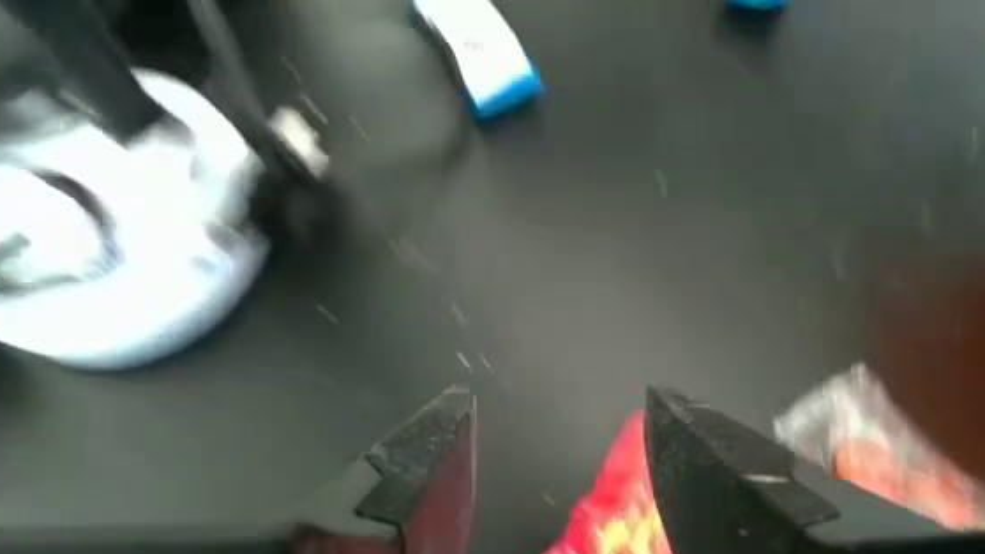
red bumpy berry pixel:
not in this picture
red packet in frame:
true
